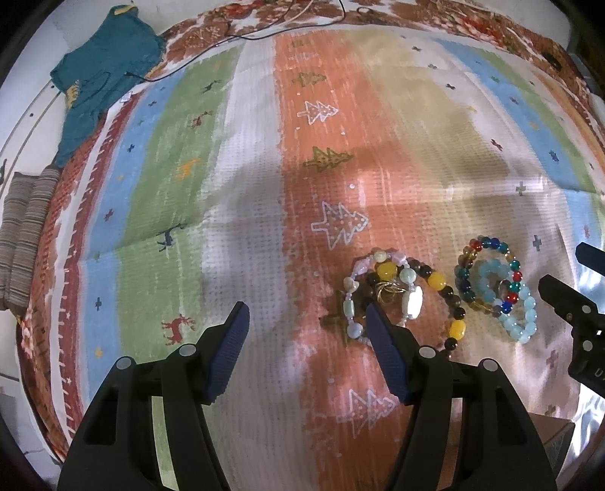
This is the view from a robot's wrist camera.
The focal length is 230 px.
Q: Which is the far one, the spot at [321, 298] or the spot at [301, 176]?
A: the spot at [301, 176]
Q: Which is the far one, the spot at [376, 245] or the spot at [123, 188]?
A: the spot at [123, 188]
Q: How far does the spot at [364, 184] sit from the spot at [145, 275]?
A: 8.1 in
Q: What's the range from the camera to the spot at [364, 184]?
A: 6.8 in
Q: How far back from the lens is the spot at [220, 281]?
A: 6.4 in
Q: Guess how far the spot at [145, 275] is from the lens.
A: 6.9 in
